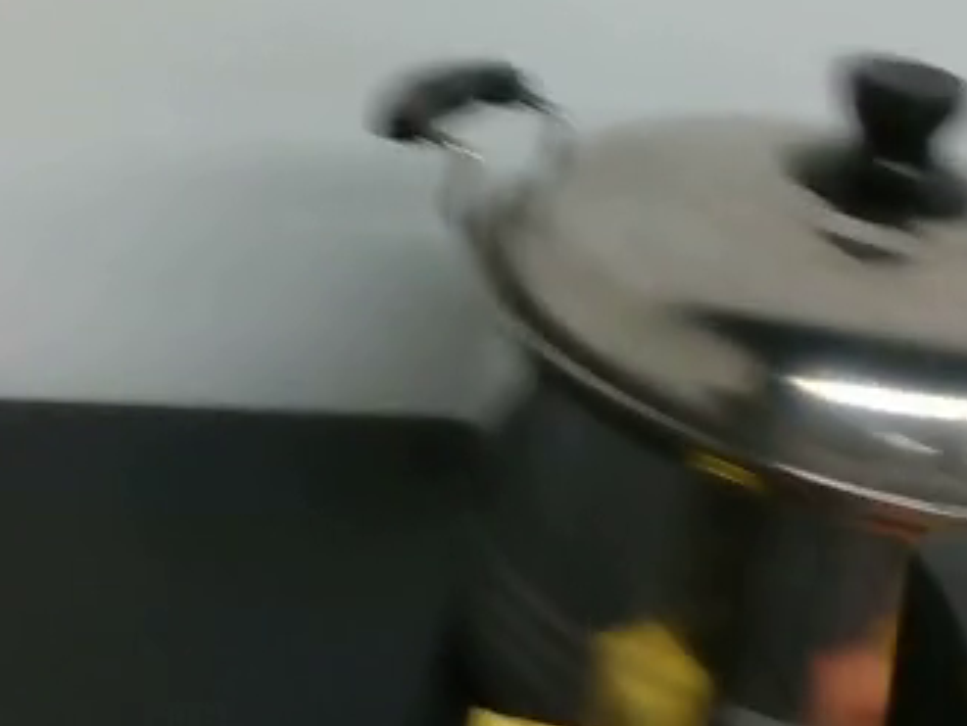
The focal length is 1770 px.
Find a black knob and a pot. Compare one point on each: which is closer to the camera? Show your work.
Black knob: pixel (906, 98), depth ≈ 51.1 cm
Pot: pixel (809, 345), depth ≈ 46.2 cm
Depths: 46.2 < 51.1
Answer: pot
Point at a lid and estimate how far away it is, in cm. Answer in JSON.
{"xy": [862, 310], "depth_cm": 47.3}
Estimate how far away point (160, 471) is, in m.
0.648
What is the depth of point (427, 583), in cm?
60.4
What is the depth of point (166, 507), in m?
0.627
